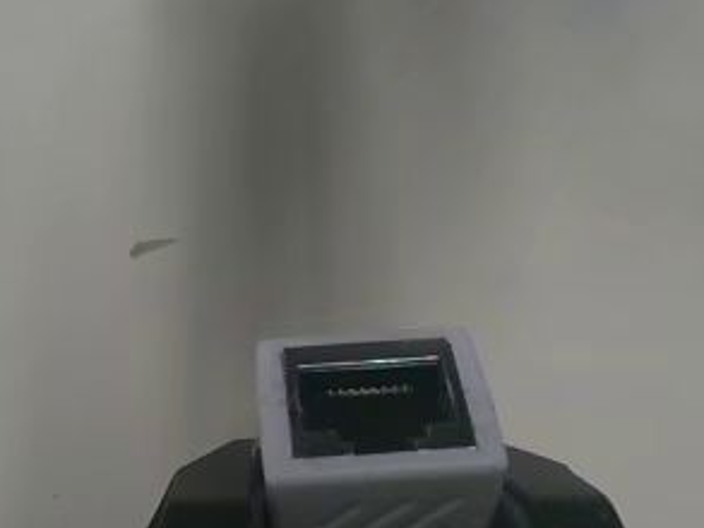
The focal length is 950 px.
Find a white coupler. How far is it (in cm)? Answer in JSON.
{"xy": [383, 433], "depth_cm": 8.5}
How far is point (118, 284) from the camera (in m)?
0.139
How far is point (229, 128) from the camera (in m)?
0.157
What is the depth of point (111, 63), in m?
0.167
